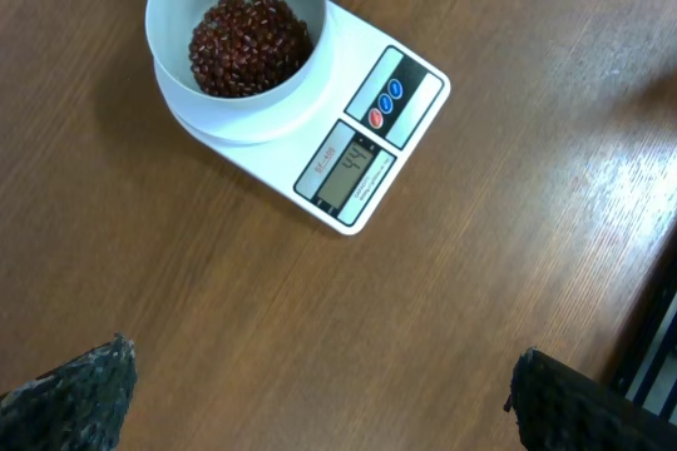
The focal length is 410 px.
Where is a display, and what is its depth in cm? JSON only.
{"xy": [356, 158], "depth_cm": 32.0}
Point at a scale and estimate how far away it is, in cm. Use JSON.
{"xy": [325, 144], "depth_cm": 31.9}
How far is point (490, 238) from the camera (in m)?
0.328
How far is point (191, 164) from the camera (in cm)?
34.4
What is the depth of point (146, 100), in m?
0.352
